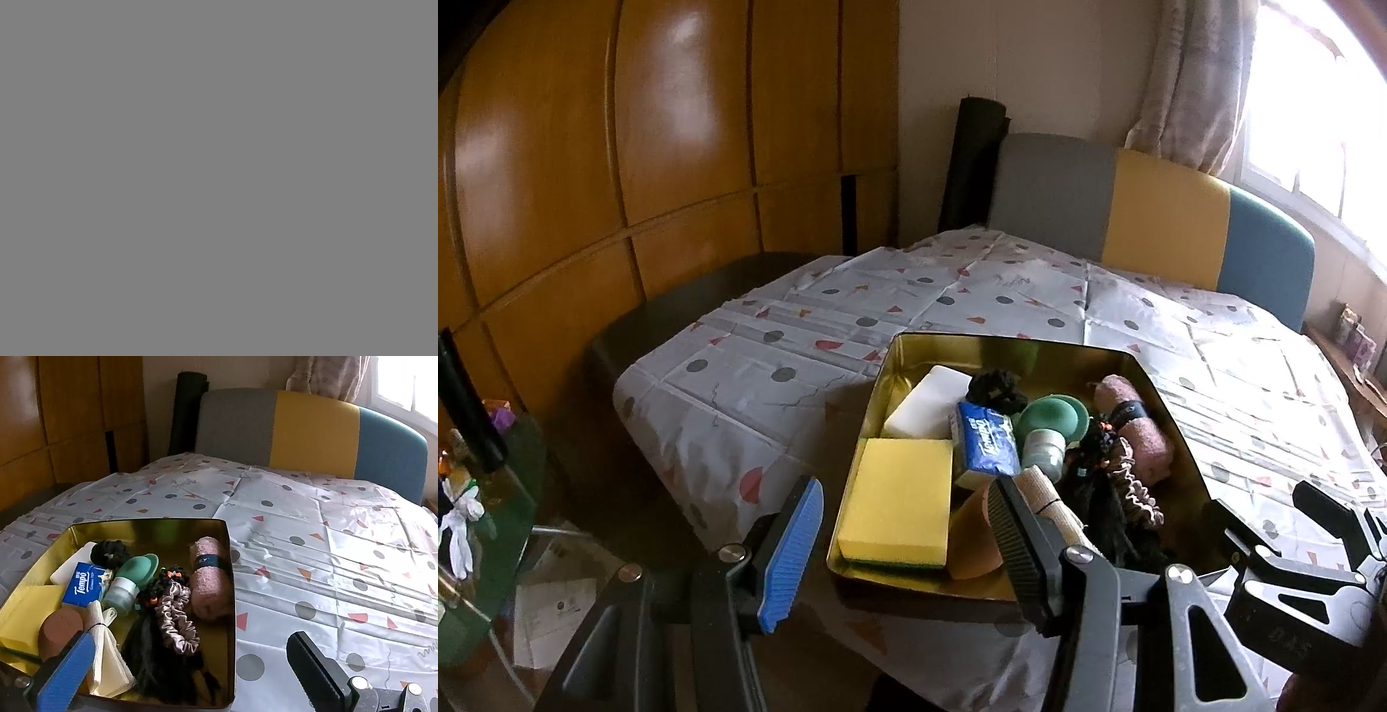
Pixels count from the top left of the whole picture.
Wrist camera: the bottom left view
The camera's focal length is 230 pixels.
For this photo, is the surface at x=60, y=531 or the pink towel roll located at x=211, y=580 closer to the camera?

The pink towel roll located at x=211, y=580

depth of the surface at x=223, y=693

0.176 meters

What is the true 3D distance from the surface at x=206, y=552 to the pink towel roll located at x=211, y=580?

0.055 meters

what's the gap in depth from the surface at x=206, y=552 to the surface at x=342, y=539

0.143 meters

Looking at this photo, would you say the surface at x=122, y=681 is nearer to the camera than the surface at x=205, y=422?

Yes

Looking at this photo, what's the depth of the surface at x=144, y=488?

0.625 meters

